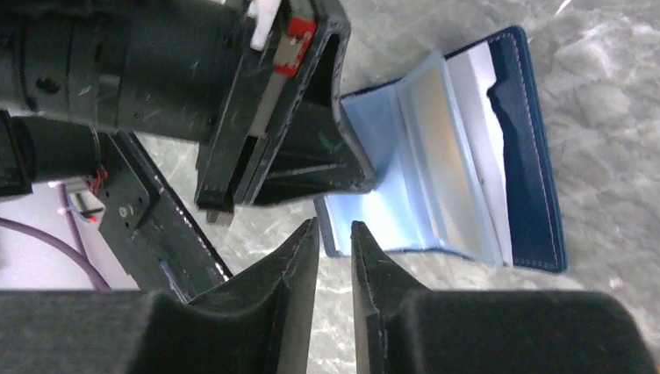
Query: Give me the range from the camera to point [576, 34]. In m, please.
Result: 0.168 m or so.
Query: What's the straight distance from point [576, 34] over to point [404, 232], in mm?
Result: Just about 136 mm.
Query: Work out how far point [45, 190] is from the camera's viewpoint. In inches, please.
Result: It's about 19.1 in away.
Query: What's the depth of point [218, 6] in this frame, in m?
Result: That's 0.138 m.
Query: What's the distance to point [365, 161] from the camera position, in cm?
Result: Its depth is about 20.2 cm.
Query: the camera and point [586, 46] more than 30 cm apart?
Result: no
